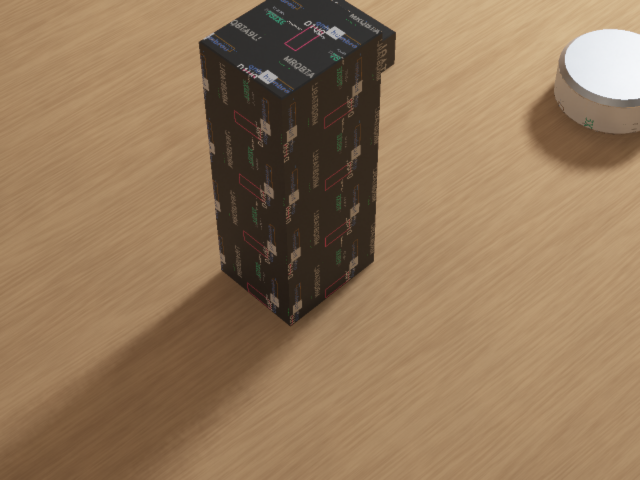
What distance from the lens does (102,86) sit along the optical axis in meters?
1.00

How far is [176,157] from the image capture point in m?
0.95

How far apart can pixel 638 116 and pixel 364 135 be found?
0.862 feet

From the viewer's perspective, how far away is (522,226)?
90.6 cm

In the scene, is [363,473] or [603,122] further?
[603,122]

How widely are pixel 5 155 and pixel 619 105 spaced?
444mm

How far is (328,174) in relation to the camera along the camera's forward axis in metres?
0.78

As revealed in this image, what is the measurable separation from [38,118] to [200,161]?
0.13 metres

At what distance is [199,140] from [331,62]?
0.27 meters

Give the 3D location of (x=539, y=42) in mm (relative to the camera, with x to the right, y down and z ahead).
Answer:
(173, -155, 1032)

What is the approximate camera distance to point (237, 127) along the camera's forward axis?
0.75m

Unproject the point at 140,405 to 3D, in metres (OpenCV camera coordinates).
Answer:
(-0.111, 0.102, 0.811)

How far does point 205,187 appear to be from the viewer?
3.057ft

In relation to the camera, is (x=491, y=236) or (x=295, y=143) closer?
(x=295, y=143)

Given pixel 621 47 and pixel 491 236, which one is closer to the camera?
pixel 491 236

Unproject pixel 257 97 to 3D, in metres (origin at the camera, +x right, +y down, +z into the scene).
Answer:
(-0.034, -0.078, 0.716)

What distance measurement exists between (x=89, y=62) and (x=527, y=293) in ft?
1.28

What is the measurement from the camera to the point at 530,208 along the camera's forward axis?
0.92 metres

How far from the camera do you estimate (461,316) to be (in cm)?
85.5

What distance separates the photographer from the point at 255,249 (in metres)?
0.82

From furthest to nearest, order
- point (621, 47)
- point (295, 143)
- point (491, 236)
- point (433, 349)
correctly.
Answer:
1. point (621, 47)
2. point (491, 236)
3. point (433, 349)
4. point (295, 143)

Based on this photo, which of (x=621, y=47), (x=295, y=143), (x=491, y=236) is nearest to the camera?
(x=295, y=143)

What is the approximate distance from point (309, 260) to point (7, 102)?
0.31 metres
